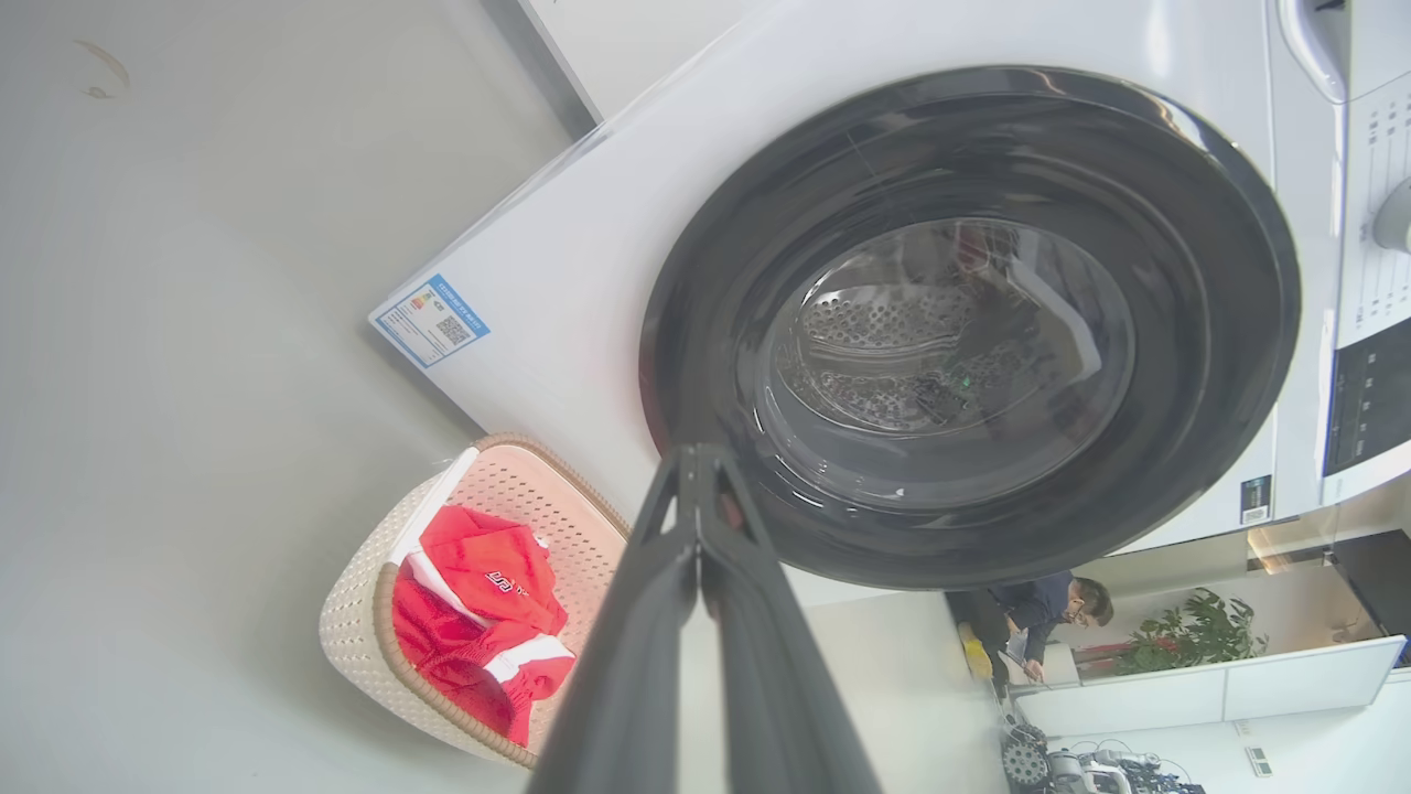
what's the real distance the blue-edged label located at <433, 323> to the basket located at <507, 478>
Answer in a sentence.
The actual distance between the blue-edged label located at <433, 323> and the basket located at <507, 478> is close to 0.167 m.
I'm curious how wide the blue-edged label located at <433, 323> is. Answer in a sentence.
Edge to edge, the blue-edged label located at <433, 323> spans 0.064 m.
